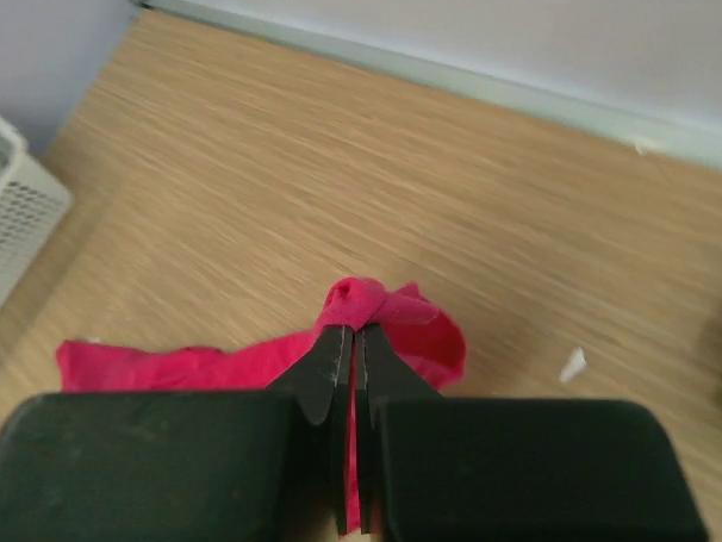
What distance separates the spot at (485, 455) from the camera? I need it in centimeters. 3.2 centimeters
Determine whether the spot at (674, 155) or the spot at (226, 67) is closer to the camera. The spot at (674, 155)
From the camera's point of view, is the spot at (224, 193) more than 30 centimeters away? Yep
Determine whether the spot at (461, 189) or the spot at (13, 201) is closer to the camera. The spot at (461, 189)
Compute the depth of the spot at (72, 344) in camera coordinates. I need it in centimeters. 56.3 centimeters
Could you tell me how far apart the spot at (226, 67) and the spot at (13, 201) really are? I need it in centimeters. 31.6 centimeters
